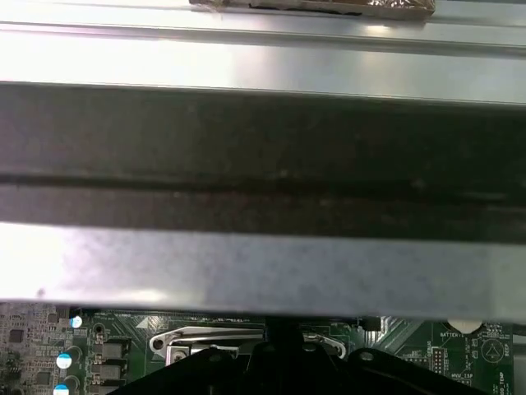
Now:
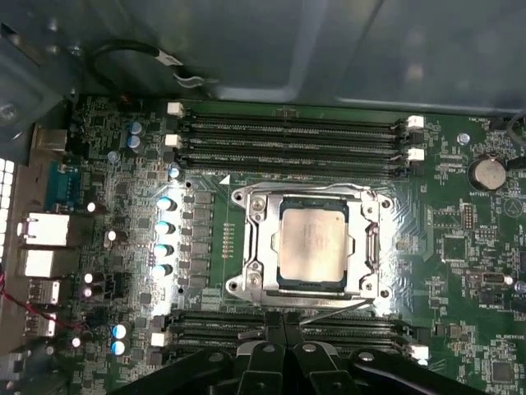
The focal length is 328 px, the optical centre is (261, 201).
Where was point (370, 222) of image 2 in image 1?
hidden
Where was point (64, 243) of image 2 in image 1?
out of view
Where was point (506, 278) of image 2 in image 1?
out of view
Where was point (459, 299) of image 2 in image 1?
out of view
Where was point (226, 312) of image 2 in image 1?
out of view
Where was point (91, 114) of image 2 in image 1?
out of view
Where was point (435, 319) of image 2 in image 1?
out of view
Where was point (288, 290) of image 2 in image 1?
out of view
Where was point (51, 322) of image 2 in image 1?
out of view
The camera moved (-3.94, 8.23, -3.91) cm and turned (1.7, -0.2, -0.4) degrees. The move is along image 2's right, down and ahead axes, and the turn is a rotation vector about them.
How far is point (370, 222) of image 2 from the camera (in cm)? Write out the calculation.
Match in image 1: hidden, so can't triangulate
Estimated depth ≈ 20.2 cm
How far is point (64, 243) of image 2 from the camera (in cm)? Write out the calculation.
Match in image 1: out of view, so can't triangulate
Estimated depth ≈ 17.4 cm
